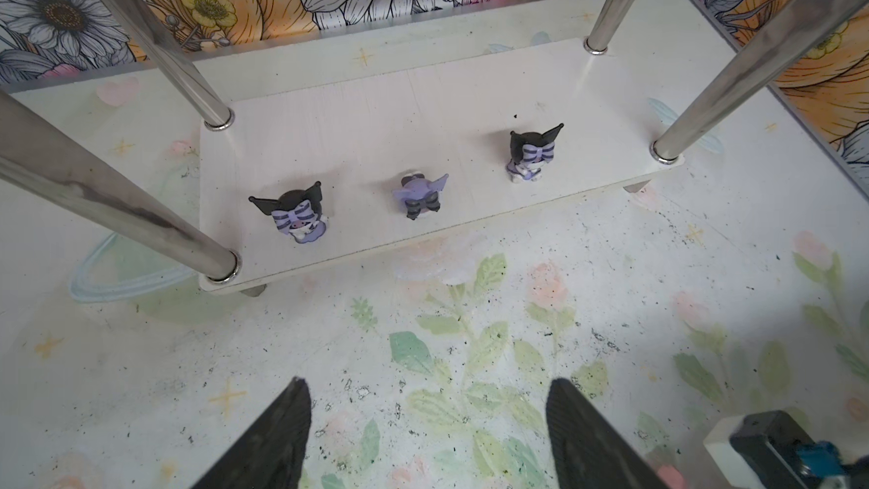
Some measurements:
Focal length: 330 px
Should the TCP slide left or right to align with the yellow cross at pixel <224, 396>? Answer in a sentence. The yellow cross at pixel <224, 396> lies to the gripper's left.
How far ahead along the tool axis is the yellow cross at pixel <224, 396> from the TCP in inches? Answer in a sentence. Along the gripper's pointing direction, the yellow cross at pixel <224, 396> lies ahead of the fingertips by 5.8 inches.
